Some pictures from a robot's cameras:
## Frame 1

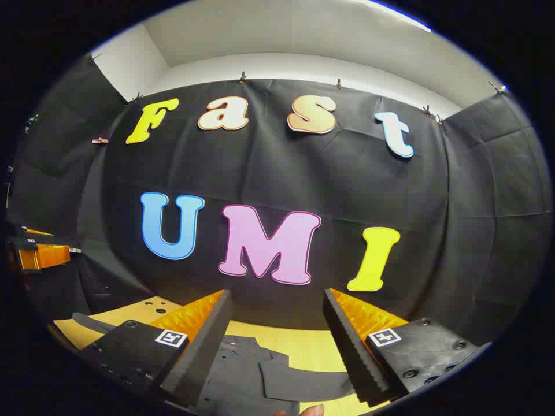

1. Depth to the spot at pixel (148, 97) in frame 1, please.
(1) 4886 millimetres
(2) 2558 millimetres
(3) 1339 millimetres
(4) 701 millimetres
4
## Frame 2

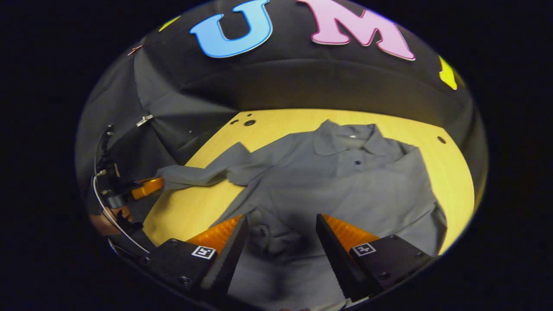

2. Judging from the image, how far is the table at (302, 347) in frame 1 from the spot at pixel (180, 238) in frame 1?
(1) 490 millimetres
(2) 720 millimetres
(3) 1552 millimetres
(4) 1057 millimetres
2
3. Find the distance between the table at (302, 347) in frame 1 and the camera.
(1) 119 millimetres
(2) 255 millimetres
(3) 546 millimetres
3
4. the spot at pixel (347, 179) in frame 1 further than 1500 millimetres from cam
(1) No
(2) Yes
1
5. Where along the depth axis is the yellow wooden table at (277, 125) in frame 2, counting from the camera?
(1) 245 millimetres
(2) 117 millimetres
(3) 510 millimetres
3
